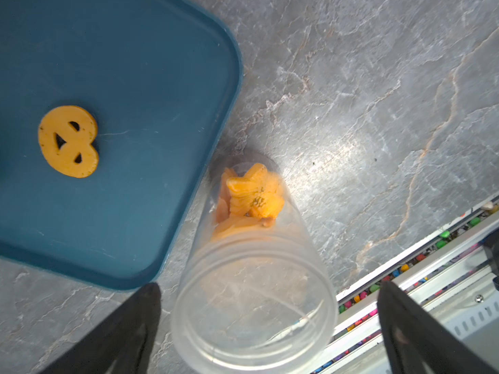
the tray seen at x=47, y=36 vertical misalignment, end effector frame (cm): up by 9
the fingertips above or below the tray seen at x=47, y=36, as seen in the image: below
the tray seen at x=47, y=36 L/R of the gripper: left
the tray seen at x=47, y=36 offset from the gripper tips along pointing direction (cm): 11
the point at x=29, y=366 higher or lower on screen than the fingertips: lower
